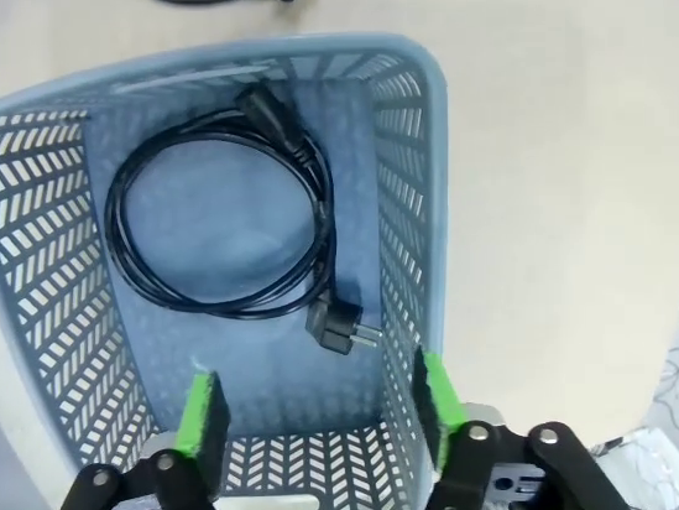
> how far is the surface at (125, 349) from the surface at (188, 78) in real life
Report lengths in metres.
0.222 metres
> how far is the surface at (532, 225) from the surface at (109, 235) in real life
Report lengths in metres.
0.313 metres
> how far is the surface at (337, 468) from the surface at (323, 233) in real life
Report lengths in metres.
0.187 metres
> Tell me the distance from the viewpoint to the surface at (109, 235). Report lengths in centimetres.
29.2 centimetres
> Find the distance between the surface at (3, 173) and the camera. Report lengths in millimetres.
184 millimetres
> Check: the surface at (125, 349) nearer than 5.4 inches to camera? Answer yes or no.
no
